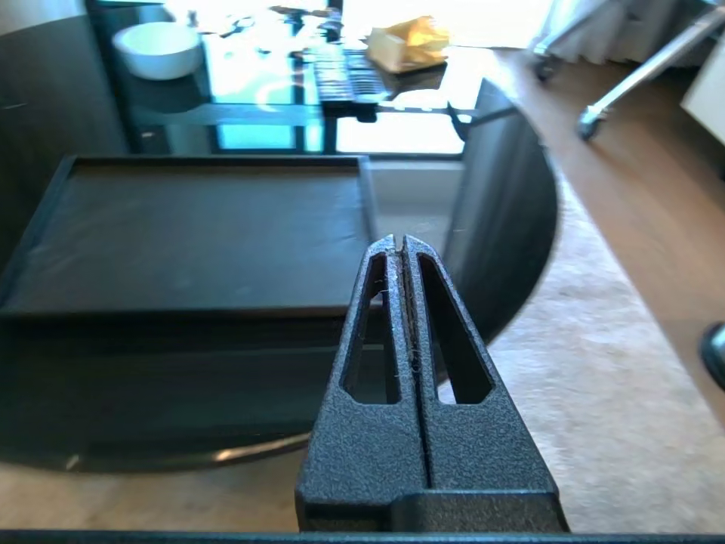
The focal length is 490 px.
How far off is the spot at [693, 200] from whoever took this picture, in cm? It's about 145.4 centimetres away.
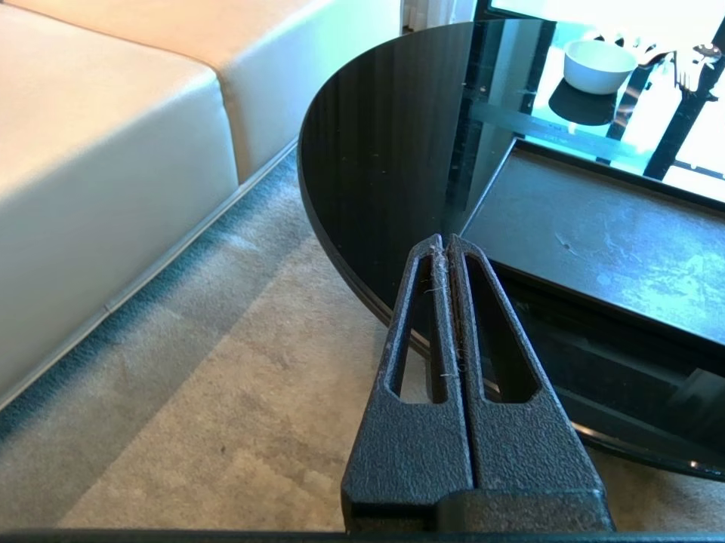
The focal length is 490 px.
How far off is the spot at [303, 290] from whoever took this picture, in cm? It's about 107.1 centimetres away.
